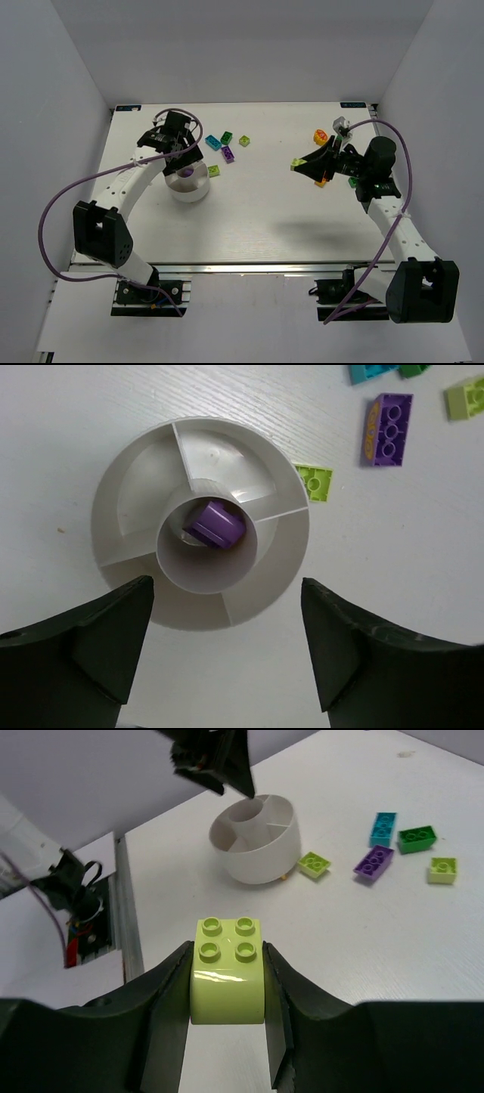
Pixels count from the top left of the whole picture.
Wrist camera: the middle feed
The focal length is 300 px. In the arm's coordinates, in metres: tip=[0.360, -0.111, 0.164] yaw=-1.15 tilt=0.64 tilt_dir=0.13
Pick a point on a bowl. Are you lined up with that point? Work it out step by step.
Bowl: pixel (136, 494)
Where the gripper would land if lowered straight down: (211, 549)
Error right in the image ≈ -0.057 m
Error up in the image ≈ 0.032 m
Image right, in the arm's axes = (cos(yaw), sin(yaw)) = (cos(-1.15), sin(-1.15)) = (0.408, -0.913)
Image up, in the arm's axes = (-sin(yaw), cos(yaw)) = (0.913, 0.408)
Move = error right · image right + error up · image up = -0.057 · (0.408, -0.913) + 0.032 · (0.913, 0.408) = (0.006, 0.065) m
Goal = tip + move = (0.360, -0.111) + (0.006, 0.065) = (0.366, -0.046) m
Distance to move = √(0.006² + 0.065²) = 0.065 m
Lined up (within 0.02 m)? 0.065 ≥ 0.02, so no
